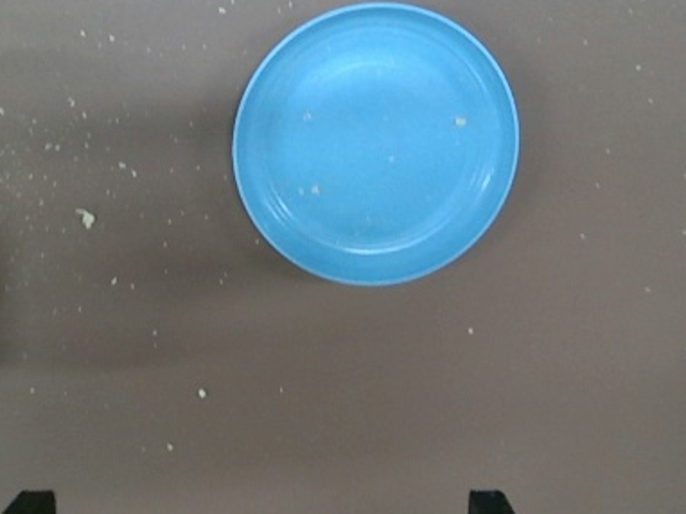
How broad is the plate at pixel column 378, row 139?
19.8 centimetres.

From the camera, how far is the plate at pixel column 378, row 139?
49.7 centimetres.

